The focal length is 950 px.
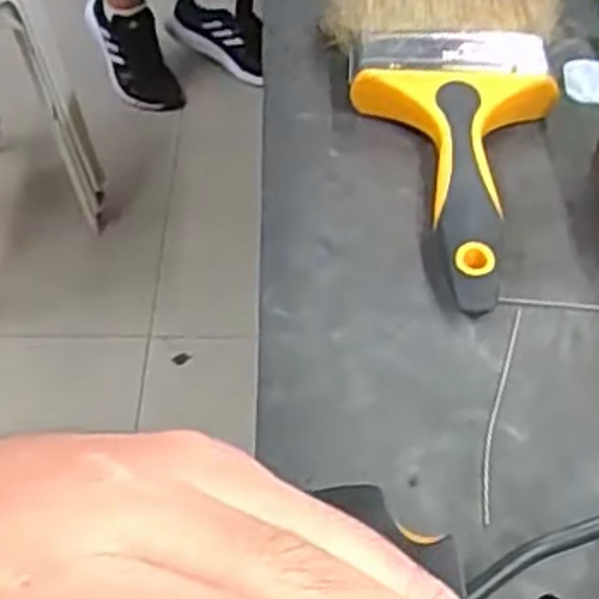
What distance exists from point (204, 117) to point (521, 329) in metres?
1.49

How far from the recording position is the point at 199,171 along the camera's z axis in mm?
1802

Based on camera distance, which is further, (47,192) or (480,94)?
(47,192)

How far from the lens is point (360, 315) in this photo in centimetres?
38.2

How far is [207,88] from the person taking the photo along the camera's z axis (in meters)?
1.89

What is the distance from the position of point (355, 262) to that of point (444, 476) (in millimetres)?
116

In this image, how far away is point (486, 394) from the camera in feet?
1.16

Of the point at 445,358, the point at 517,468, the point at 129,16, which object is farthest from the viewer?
the point at 129,16

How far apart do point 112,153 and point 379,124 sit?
4.684 ft

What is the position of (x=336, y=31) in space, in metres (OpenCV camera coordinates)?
(0.019, -0.139, 0.504)

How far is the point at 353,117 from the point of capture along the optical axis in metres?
0.48

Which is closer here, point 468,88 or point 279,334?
point 279,334

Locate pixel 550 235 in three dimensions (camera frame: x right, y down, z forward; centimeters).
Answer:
(11.1, -2.8, 42.0)

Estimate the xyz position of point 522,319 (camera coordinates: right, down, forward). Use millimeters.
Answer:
(89, 8, 378)

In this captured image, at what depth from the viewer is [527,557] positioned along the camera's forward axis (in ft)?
0.93

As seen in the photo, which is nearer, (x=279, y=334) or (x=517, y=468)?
(x=517, y=468)

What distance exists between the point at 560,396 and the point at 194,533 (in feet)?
0.78

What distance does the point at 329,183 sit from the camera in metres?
0.44

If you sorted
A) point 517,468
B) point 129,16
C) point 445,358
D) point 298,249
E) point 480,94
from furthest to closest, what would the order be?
1. point 129,16
2. point 480,94
3. point 298,249
4. point 445,358
5. point 517,468

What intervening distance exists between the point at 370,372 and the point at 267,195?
0.398ft

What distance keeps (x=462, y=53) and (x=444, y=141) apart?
2.33 inches

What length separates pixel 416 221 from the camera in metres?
0.42

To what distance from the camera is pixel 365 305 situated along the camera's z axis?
1.268ft
